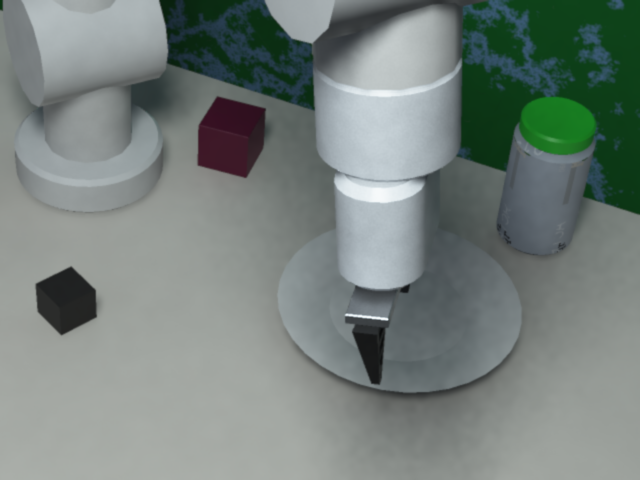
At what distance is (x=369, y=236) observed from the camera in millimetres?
741

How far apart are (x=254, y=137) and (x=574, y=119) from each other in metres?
0.274

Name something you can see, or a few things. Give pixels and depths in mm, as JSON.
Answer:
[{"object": "jar", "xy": [546, 175], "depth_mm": 1178}, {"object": "plate", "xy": [427, 321], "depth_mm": 1168}]

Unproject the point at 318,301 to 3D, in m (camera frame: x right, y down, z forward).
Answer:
(-0.001, 0.048, 1.171)

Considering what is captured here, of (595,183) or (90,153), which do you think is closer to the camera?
(90,153)

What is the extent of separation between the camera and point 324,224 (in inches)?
49.25

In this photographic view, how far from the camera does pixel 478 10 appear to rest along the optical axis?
163.6 centimetres

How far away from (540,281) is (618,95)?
477mm

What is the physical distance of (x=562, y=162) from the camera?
1.168 m

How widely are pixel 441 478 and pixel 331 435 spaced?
8.5cm

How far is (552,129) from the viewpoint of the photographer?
116.7 centimetres

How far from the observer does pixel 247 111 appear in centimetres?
128.5

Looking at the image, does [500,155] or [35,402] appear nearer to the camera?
[35,402]

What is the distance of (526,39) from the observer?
5.361 feet

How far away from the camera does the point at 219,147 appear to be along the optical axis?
50.18 inches

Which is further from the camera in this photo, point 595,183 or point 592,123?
point 595,183

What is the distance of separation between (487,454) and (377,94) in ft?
1.457

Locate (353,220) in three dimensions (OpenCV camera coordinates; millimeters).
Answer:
(16, -10, 740)
